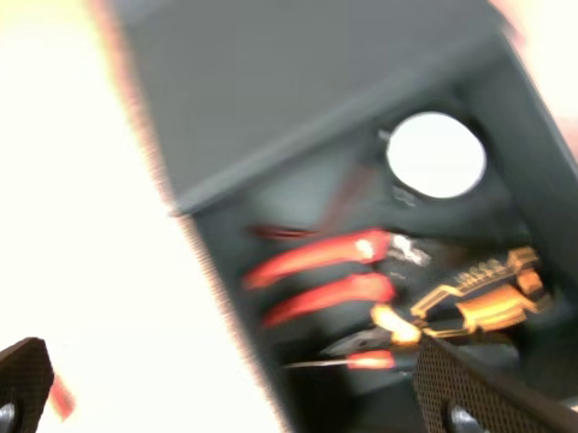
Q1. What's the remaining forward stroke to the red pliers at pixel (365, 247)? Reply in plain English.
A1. The approach-axis offset between the TCP and the red pliers at pixel (365, 247) is 15.9 cm.

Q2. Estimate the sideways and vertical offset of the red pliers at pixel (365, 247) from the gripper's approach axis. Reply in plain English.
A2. In gripper coordinates, pointing the fingers straight at the red pliers at pixel (365, 247) calls for a shift of 8.8 cm right and 6.3 cm down.

